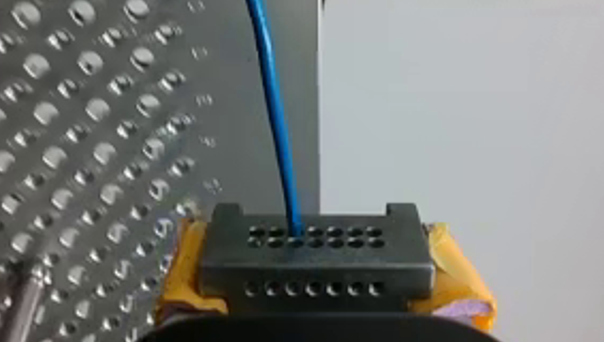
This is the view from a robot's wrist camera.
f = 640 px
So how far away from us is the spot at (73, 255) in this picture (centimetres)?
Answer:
approx. 29.1 cm
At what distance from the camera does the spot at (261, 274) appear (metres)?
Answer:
approx. 0.111 m
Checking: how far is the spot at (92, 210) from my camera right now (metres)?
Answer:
approx. 0.284 m
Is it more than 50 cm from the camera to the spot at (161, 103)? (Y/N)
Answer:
N
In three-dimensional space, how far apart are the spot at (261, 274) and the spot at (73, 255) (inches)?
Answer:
approx. 8.0 in
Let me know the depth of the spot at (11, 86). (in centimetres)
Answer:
approx. 25.2 cm
